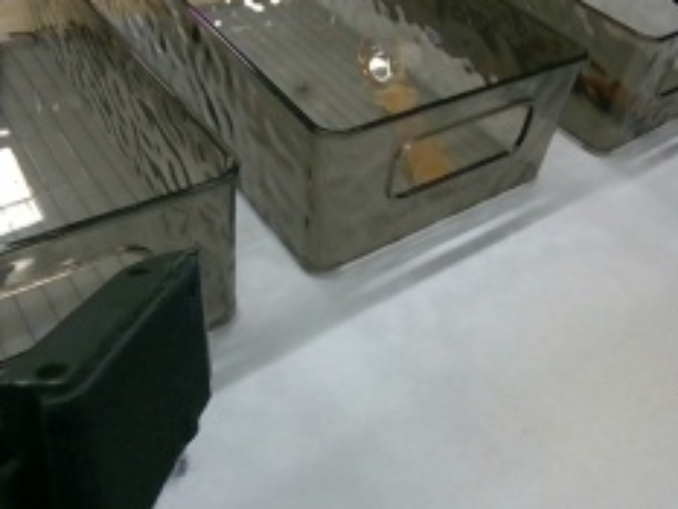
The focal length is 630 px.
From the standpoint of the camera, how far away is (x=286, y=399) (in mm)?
235

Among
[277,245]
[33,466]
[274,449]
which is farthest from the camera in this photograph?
[277,245]

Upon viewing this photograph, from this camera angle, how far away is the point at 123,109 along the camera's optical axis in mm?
288

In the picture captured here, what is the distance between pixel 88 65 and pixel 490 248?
21.0 centimetres

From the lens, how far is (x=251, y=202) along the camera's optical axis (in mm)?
302

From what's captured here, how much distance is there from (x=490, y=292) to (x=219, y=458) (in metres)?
0.134

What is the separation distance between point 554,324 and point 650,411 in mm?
52

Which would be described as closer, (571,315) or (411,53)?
(571,315)

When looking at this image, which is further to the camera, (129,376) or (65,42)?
(65,42)

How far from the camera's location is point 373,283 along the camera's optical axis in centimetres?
27.8

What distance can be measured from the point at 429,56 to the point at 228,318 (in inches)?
8.54

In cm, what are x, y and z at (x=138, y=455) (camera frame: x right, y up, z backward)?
(-2.3, -2.3, -7.7)

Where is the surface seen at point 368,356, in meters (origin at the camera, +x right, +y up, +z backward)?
(0.012, -0.040, -0.251)

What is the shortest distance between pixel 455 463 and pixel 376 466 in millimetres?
28

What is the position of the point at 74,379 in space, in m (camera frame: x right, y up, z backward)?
(-0.026, -0.012, -0.066)

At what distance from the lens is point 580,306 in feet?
0.907

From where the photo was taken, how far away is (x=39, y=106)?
340 millimetres

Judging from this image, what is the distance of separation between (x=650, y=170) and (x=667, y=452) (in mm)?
187

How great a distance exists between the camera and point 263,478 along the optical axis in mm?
214

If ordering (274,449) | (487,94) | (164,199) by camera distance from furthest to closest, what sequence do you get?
(487,94)
(274,449)
(164,199)

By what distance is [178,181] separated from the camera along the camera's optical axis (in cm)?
26.0

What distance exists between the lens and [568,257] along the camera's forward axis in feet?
0.977

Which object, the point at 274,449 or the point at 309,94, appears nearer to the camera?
the point at 274,449
